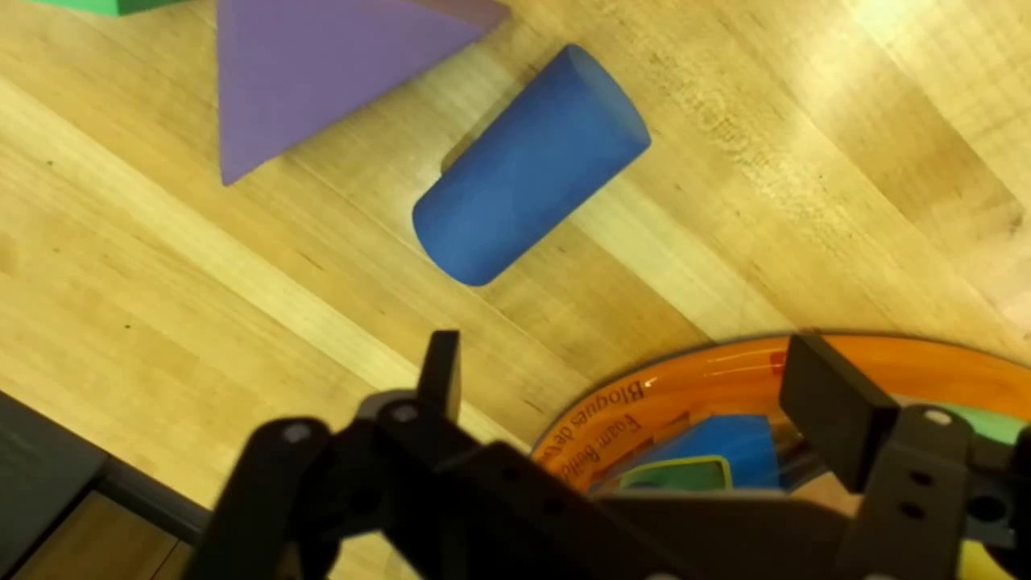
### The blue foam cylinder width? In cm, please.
3.8 cm.

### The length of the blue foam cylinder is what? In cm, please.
8.1 cm.

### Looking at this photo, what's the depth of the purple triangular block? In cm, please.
16.9 cm.

